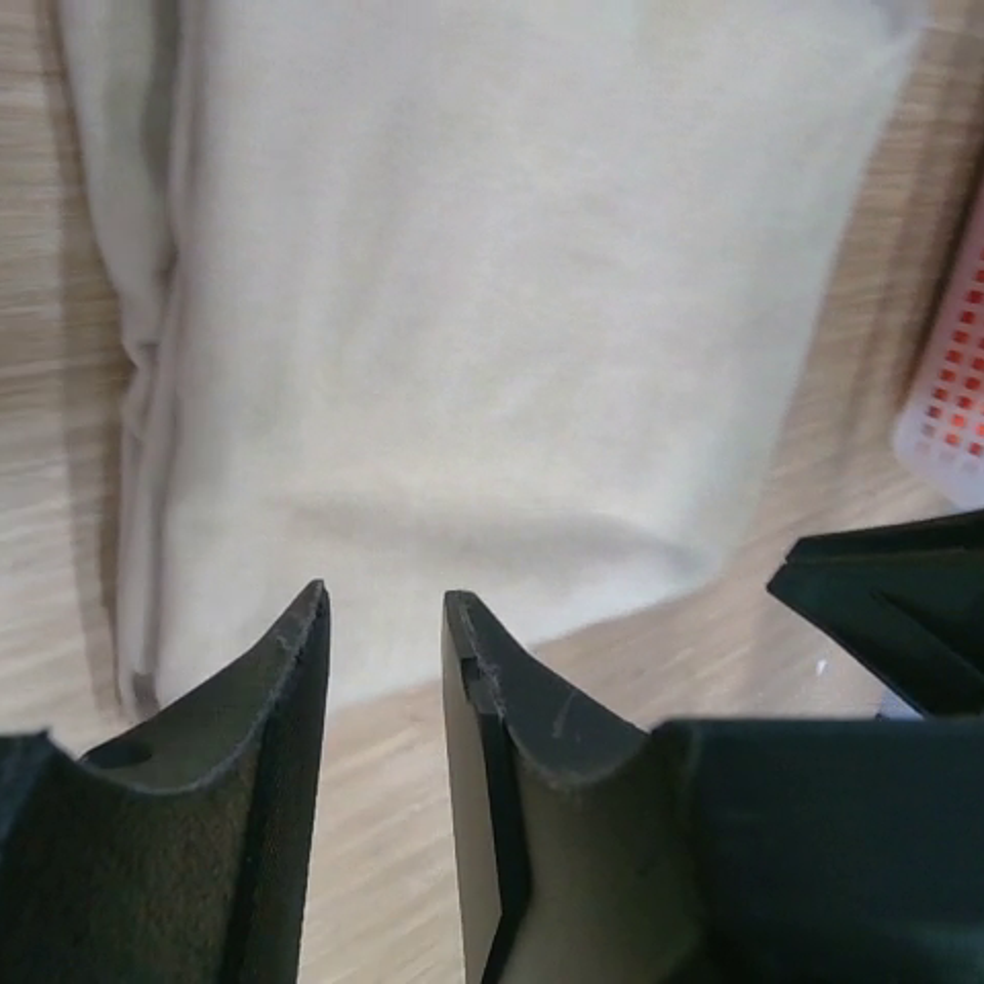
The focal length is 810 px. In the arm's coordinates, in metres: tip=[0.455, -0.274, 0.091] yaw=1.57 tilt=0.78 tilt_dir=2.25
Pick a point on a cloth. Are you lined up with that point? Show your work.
Cloth: pixel (472, 267)
Spot straight below the gripper: (241, 493)
Offset right in the picture ≈ 0.062 m
Offset up in the picture ≈ 0.048 m
Picture right, in the arm's axes = (cos(yaw), sin(yaw)) = (cos(1.57), sin(1.57)) = (0.001, 1.000)
Picture up, in the arm's axes = (-sin(yaw), cos(yaw)) = (-1.000, 0.001)
Move = offset right × picture right + offset up × picture up = 0.062 × (0.001, 1.000) + 0.048 × (-1.000, 0.001) = (-0.048, 0.062) m
Goal = tip + move = (0.455, -0.274) + (-0.048, 0.062) = (0.407, -0.212) m
Distance to move = √((-0.048)² + 0.062²) = 0.078 m
Lined up (within 0.02 m)? 0.078 ≥ 0.02, so no
